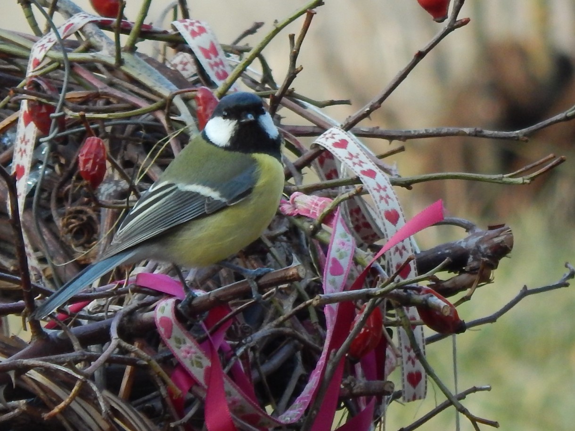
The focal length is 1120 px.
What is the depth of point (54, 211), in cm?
48.6
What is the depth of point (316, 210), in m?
0.427
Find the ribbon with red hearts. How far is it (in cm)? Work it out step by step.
Location: (390, 228)
Opposite edges: (350, 134), (424, 396)
Size in pixels = sqrt((424 - 350)^2 + (396 - 134)^2) = 272 px
True size ≈ 10.2 cm
Depth = focal length * true size / size in pixels = 1120 * 10.2 / 272 = 42.0 cm
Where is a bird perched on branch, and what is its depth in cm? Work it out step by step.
Location: (201, 198)
Opposite edges: (33, 316), (276, 130)
Size in pixels = sqrt((276 - 33)^2 + (316 - 130)^2) = 306 px
True size ≈ 13.3 cm
Depth = focal length * true size / size in pixels = 1120 * 13.3 / 306 = 48.7 cm
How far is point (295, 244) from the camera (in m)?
0.458
